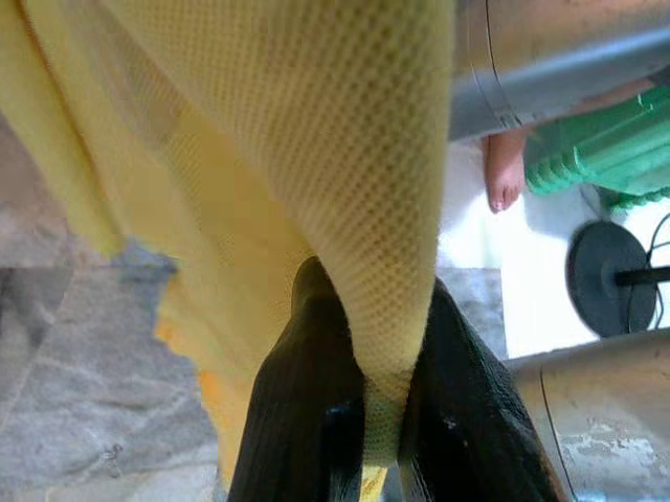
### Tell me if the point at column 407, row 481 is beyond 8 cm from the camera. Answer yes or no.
No.

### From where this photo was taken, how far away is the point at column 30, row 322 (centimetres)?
Approx. 60.7 cm.

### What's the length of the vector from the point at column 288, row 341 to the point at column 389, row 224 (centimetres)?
Approx. 2.4 cm.

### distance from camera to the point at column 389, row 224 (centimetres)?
Approx. 5.4 cm.

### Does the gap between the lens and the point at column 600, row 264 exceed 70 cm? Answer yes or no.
Yes.

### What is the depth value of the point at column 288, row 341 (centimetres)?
Approx. 6.4 cm.

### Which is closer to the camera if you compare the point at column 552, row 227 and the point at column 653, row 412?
The point at column 653, row 412.

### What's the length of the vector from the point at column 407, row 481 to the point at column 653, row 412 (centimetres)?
Approx. 19.5 cm.

